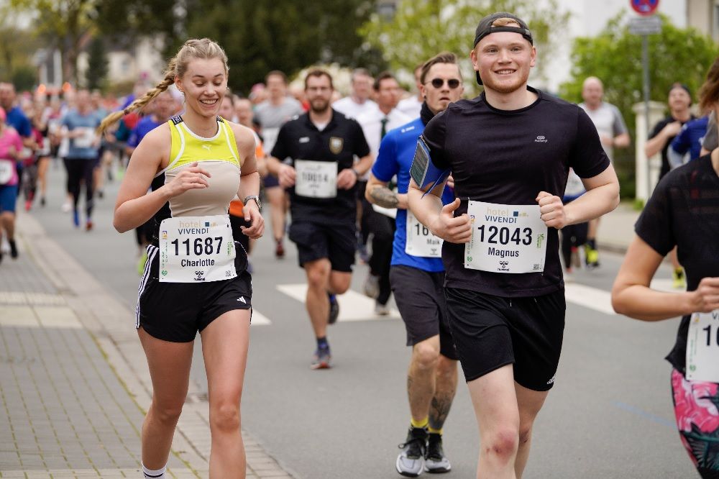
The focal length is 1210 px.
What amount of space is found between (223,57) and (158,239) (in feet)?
2.58

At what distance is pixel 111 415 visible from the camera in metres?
7.04

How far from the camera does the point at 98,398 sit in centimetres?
749

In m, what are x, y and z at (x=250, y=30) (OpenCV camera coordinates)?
(-4.08, -7.82, 45.41)

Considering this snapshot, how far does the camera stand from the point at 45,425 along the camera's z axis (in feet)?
22.0

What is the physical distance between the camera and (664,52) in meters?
22.3

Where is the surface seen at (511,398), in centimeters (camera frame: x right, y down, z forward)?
(54, 56, 429)

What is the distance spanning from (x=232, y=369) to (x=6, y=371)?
4.05 meters

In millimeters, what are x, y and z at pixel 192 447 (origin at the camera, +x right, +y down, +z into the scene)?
(-892, 1111, 6477)

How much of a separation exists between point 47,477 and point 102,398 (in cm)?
184

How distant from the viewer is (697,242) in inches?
137

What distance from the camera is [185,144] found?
188 inches

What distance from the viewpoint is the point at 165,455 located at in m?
5.04

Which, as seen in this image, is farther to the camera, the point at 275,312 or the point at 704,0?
the point at 704,0

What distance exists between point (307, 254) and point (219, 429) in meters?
4.34

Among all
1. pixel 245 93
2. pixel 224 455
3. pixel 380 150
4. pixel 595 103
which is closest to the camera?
pixel 224 455

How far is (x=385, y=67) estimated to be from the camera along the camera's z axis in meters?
52.1

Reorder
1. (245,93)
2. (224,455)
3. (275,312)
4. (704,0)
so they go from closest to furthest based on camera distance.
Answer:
(224,455), (275,312), (704,0), (245,93)

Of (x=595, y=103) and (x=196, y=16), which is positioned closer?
(x=595, y=103)

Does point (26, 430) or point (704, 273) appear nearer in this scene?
point (704, 273)

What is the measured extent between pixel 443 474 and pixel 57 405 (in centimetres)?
252

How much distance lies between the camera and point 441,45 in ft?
102

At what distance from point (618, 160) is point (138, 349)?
14903mm
